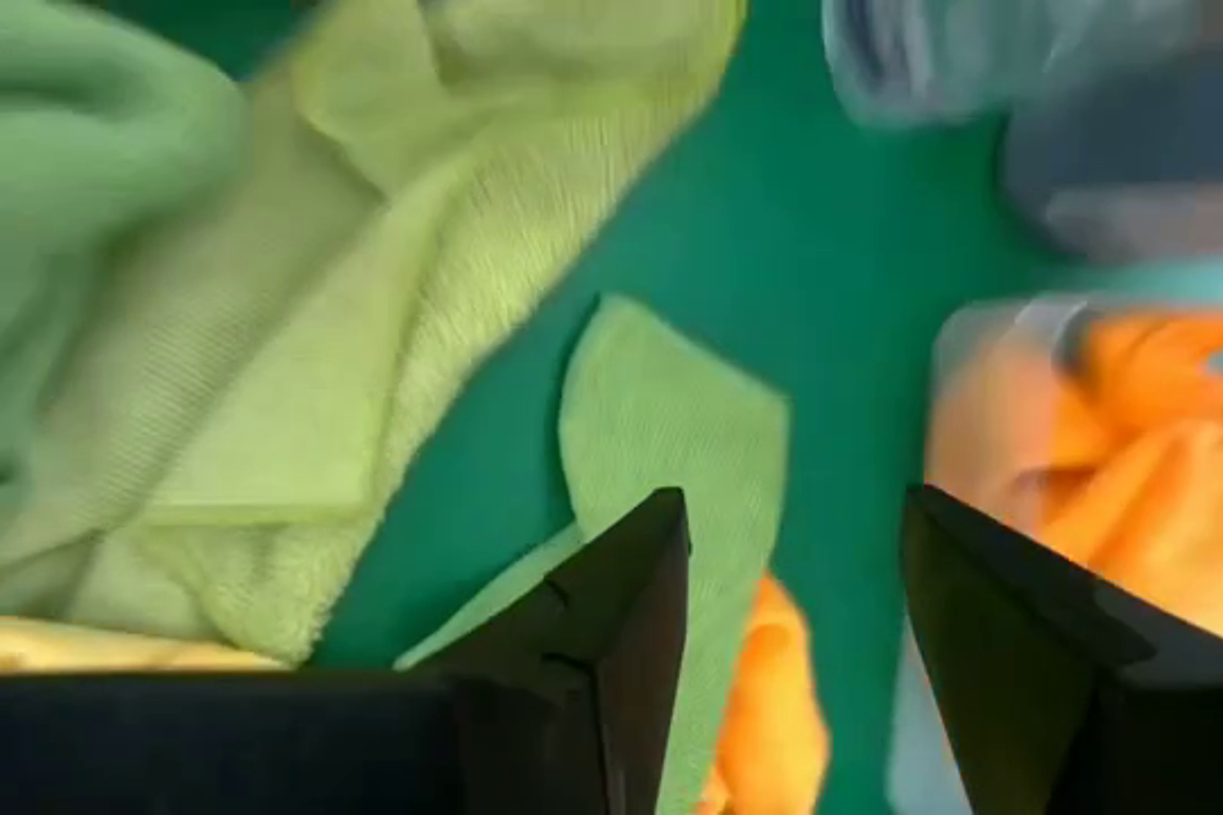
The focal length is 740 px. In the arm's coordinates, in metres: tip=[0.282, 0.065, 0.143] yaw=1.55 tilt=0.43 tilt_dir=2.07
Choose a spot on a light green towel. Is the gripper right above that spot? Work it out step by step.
Light green towel: pixel (671, 422)
Going straight down, the gripper lands at: (589, 398)
Offset right in the image ≈ 0.025 m
Offset up in the image ≈ -0.008 m
Image right, in the arm's axes = (cos(yaw), sin(yaw)) = (cos(1.55), sin(1.55)) = (0.021, 1.000)
Image up, in the arm's axes = (-sin(yaw), cos(yaw)) = (-1.000, 0.021)
Move = offset right * image right + offset up * image up = 0.025 * (0.021, 1.000) + (-0.008) * (-1.000, 0.021) = (0.009, 0.025) m
Target = tip + move = (0.282, 0.065) + (0.009, 0.025) = (0.291, 0.090) m
Distance to move = sqrt(0.009^2 + 0.025^2) = 0.027 m
Lined up (within 0.02 m)? 0.027 >= 0.02, so no
